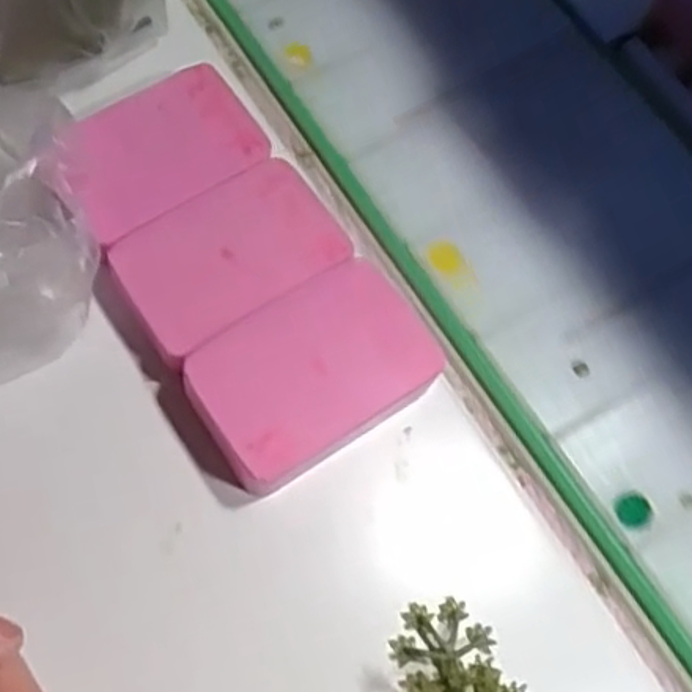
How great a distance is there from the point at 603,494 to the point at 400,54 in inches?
6.58

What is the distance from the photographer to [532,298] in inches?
12.35

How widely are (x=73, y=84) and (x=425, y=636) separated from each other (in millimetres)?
221

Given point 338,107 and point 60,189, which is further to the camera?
point 338,107

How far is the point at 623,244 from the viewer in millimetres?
327

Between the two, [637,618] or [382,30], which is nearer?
[637,618]

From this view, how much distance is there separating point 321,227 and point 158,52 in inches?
4.02

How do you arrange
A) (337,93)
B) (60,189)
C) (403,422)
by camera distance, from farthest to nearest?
(337,93) > (403,422) > (60,189)

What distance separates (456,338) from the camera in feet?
1.016

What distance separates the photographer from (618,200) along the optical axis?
0.333 m

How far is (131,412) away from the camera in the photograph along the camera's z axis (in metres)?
0.291

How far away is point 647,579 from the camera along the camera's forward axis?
28.8 cm

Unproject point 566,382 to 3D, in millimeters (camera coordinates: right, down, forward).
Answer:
(68, 11, 303)

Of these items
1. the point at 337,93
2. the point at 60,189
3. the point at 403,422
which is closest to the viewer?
the point at 60,189

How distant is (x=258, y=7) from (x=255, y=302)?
0.130m

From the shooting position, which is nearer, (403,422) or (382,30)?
(403,422)

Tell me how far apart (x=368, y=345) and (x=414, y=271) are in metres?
0.044

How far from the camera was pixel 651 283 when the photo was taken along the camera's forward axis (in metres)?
0.322

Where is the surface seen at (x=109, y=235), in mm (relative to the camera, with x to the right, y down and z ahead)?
(-76, -36, 287)

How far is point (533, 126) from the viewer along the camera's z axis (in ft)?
1.110

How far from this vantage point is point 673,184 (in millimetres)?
342

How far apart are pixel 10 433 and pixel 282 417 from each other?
0.295 ft

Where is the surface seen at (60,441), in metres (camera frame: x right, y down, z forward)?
(-0.091, 0.030, 0.289)
